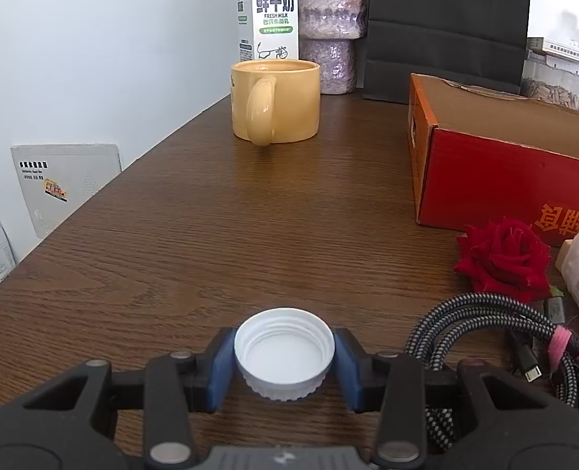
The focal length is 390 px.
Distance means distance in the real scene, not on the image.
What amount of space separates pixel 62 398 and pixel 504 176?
0.253 meters

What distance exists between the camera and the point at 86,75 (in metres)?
0.769

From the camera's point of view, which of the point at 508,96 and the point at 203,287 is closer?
the point at 203,287

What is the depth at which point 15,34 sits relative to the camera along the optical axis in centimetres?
73.0

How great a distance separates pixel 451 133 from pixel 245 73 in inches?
8.76

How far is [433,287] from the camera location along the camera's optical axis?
206 millimetres

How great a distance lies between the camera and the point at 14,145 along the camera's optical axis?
922mm

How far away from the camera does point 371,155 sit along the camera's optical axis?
1.222 ft

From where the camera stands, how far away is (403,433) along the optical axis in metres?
0.065

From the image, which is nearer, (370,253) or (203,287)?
(203,287)

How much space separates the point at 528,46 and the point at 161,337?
633mm

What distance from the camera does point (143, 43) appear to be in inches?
27.82

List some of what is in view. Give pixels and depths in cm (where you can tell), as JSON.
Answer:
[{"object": "white screw cap", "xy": [283, 346], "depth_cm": 15.0}, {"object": "braided cable", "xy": [495, 322]}, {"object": "wooden table", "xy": [236, 234], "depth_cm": 25.2}, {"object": "yellow mug", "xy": [275, 101], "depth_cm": 36.3}, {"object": "milk carton", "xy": [268, 7], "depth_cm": 48.3}]

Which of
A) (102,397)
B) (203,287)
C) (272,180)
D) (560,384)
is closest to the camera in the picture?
(102,397)

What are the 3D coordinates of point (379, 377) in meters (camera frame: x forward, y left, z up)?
(0.104, -0.026, -0.041)

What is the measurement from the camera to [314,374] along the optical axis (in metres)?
0.135

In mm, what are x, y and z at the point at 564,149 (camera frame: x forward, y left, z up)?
(390, -343, 109)

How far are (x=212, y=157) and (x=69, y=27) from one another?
0.692 m
